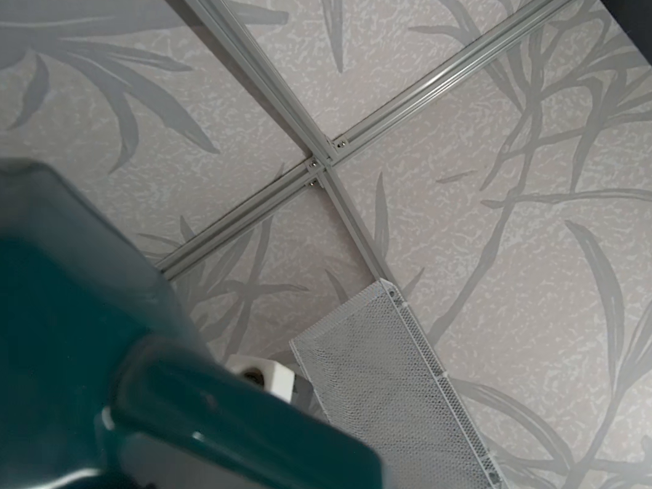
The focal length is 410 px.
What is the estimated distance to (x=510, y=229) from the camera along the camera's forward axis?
696mm

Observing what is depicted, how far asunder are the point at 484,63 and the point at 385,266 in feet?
1.35

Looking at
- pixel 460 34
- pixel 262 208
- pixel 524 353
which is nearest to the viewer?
pixel 524 353

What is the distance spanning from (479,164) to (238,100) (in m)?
0.42

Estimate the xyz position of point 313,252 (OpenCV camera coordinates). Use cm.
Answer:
(-1.9, 1.8, 81.4)

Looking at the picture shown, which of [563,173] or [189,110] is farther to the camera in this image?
[563,173]

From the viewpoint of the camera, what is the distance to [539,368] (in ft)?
2.07

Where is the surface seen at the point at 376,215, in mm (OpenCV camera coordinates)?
(100, -49, 787)

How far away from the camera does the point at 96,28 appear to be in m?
0.48

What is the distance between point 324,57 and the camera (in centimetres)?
64.8

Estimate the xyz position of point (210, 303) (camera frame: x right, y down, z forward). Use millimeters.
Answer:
(-217, 112, 862)

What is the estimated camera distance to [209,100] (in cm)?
62.1

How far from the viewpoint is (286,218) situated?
2.775 feet

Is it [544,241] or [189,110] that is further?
[544,241]

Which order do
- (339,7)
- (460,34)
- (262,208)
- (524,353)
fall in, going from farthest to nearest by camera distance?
(262,208) → (460,34) → (524,353) → (339,7)

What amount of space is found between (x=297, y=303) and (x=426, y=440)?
331mm

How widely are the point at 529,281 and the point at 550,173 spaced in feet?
0.61

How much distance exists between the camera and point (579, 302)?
2.070ft

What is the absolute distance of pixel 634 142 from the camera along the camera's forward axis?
0.65 metres

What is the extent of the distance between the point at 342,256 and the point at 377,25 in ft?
1.19

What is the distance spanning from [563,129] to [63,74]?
724 mm

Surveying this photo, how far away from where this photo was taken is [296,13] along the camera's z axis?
0.57m

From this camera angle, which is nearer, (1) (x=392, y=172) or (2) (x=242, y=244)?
(1) (x=392, y=172)
